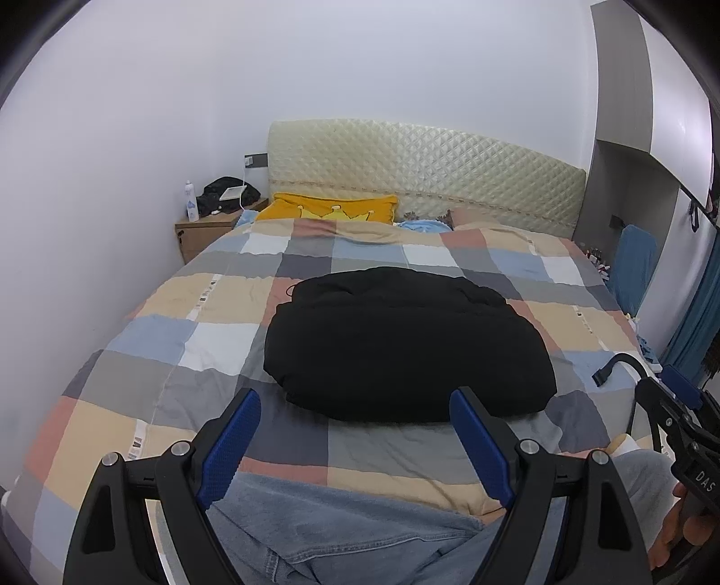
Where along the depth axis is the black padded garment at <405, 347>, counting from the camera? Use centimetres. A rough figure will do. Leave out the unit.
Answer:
41
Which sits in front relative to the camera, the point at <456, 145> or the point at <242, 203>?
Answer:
point at <456, 145>
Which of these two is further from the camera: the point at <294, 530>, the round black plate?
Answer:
Can't see any round black plate.
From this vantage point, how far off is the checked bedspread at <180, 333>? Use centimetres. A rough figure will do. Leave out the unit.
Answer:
58
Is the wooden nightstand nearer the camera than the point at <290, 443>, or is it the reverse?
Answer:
point at <290, 443>
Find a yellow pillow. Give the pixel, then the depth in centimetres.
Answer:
<333, 209>, 115 centimetres
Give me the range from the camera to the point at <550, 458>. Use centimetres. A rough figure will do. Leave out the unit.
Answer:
6
